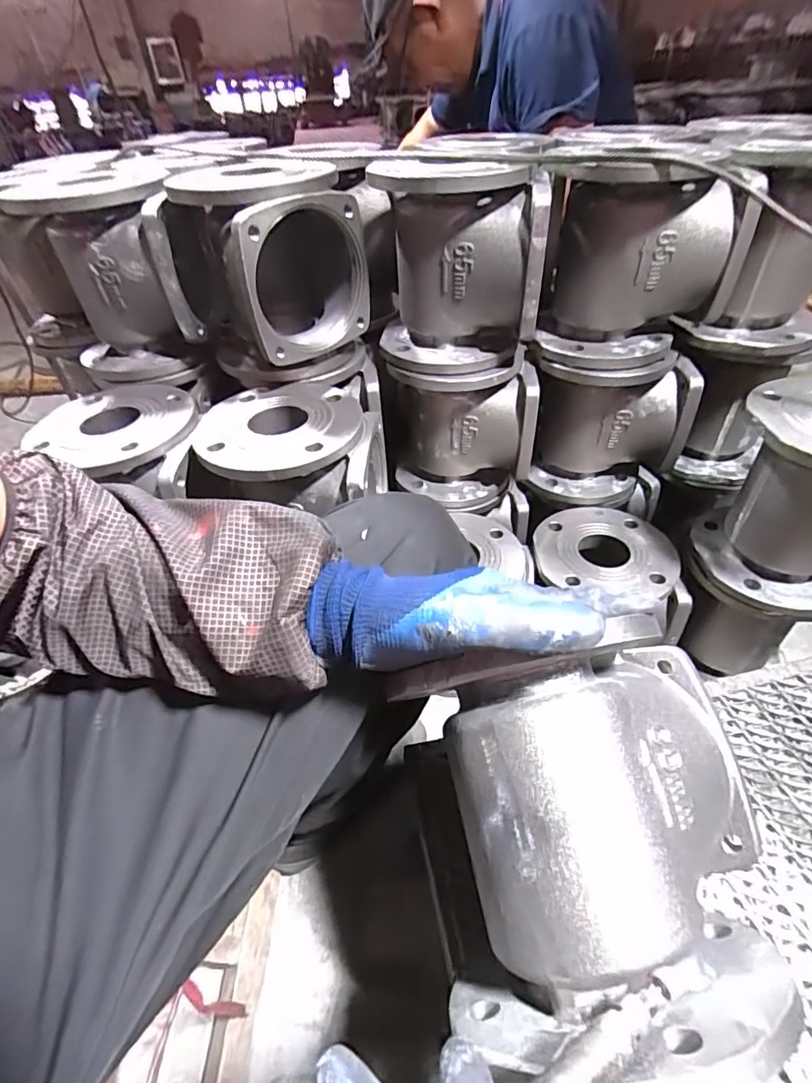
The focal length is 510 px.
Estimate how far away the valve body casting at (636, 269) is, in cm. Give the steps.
Edges: (556, 255), (746, 255)
Real span ~ 21.5 cm
Apparent span = 746 - 556 = 190 px
Depth = focal length * real span / apparent span = 510 * 21.5 / 190 = 57.7 cm
